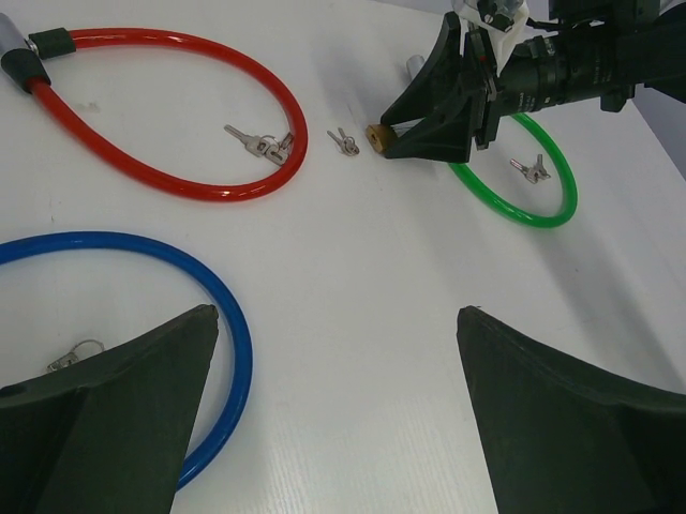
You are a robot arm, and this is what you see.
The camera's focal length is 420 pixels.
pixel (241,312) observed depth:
0.29 m
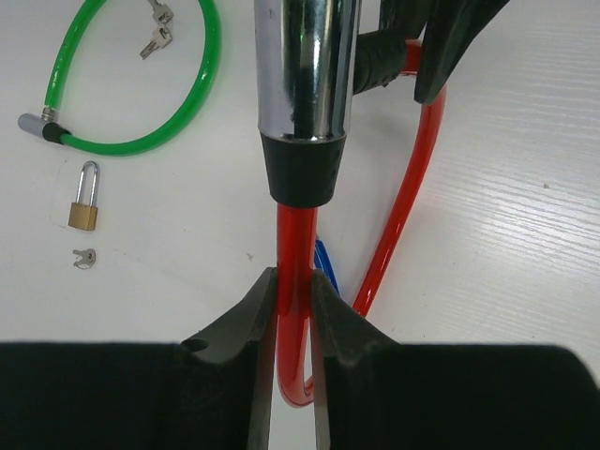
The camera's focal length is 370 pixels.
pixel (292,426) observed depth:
0.31 m
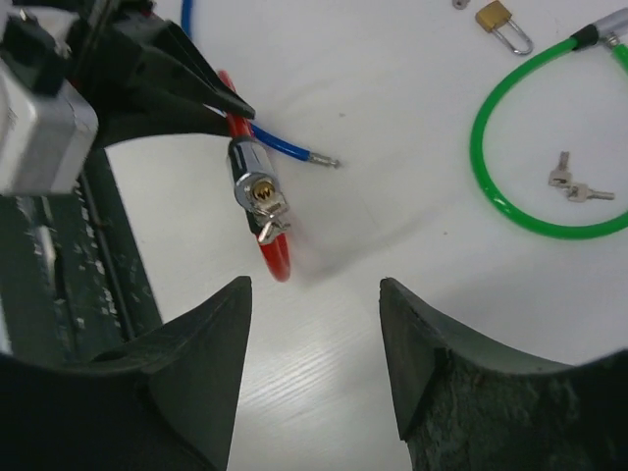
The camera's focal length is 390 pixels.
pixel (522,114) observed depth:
0.40 m
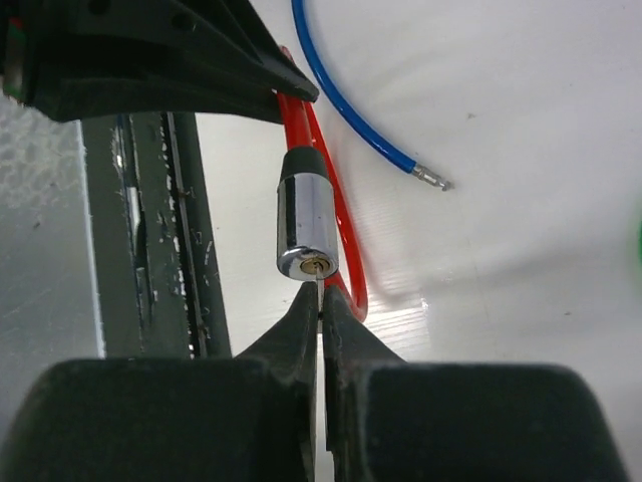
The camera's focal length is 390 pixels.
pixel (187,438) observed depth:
0.03 m
